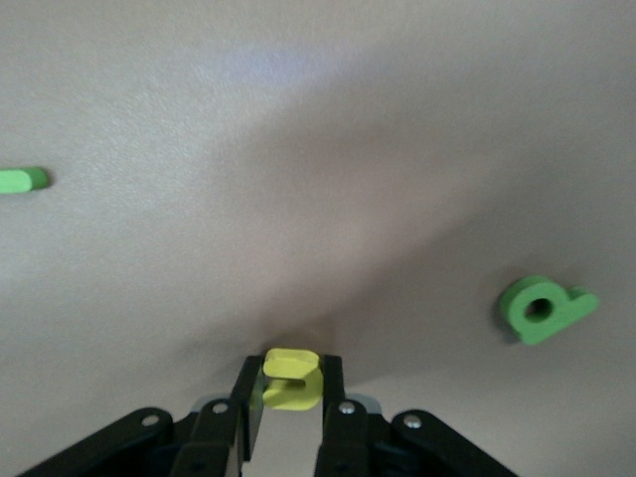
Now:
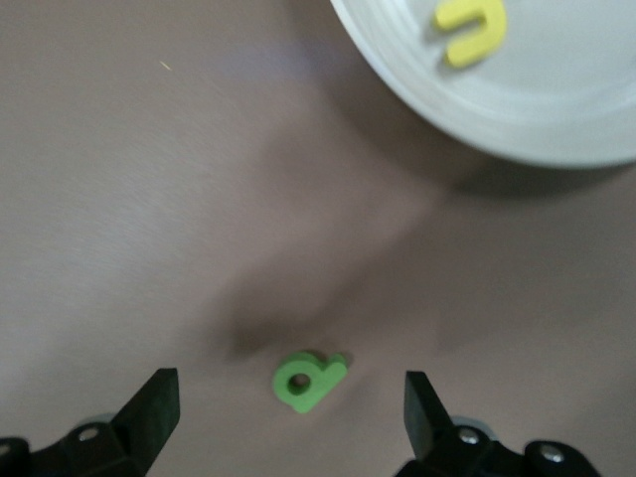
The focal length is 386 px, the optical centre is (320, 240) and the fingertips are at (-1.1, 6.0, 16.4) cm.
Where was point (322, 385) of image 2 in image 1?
[565, 315]
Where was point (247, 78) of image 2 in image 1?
out of view
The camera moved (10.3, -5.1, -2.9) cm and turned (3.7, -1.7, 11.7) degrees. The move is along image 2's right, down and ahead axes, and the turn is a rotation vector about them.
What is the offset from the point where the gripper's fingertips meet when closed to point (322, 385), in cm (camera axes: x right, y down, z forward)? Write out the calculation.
Same point in image 1: (565, 315)
Lens distortion: small
Without the rotation = (565, 315) rotated by (-3.7, 1.7, -11.7) degrees = (597, 288)
Disparity in x = 597 - 322 = 275 px
Pixels from centre = 597 - 320 = 277 px
Depth = (focal length × move right - pixels from centre × move ahead) / disparity = (386 × 10.3 - 277 × (-2.9)) / 275 = (3975.8 - (-803.3)) / 275 = 4779.1 / 275 = 17.4 cm
Right of the camera = (x - centre x) × depth / focal length = (322 - 320) × 17.4 / 386 = 0.1 cm
Down from the camera = (y - centre y) × depth / focal length = (385 - 240) × 17.4 / 386 = 6.5 cm
Offset = (right, down, depth) - fingertips = (0.1, 6.5, 17.4) - (-1.1, 6.0, 16.4) = (1.2, 0.5, 1.0) cm
Between the fingers? maybe
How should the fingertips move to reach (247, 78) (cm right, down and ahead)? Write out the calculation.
Same point in image 1: out of view, so can't triangulate
Depth by eye ≈ 15.5 cm
Right of the camera = (x - centre x) × depth / focal length = (247 - 320) × 15.5 / 386 = -2.9 cm
Down from the camera = (y - centre y) × depth / focal length = (78 - 240) × 15.5 / 386 = -6.5 cm
Offset = (right, down, depth) - fingertips = (-2.9, -6.5, 15.5) - (-1.1, 6.0, 16.4) = (-1.8, -12.5, -0.9) cm
Between the fingers? no
